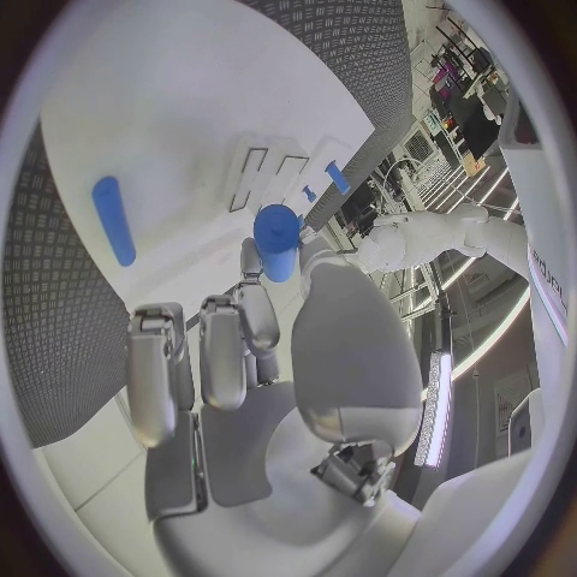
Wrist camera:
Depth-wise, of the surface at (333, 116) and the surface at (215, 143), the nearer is the surface at (215, 143).
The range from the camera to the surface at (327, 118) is 13.2 centimeters.
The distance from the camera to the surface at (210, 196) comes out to 12.2 centimeters.
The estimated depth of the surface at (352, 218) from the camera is 176.1 centimeters.
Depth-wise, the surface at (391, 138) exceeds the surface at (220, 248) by 12.2 centimeters.
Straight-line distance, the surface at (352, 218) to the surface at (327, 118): 188.4 centimeters.
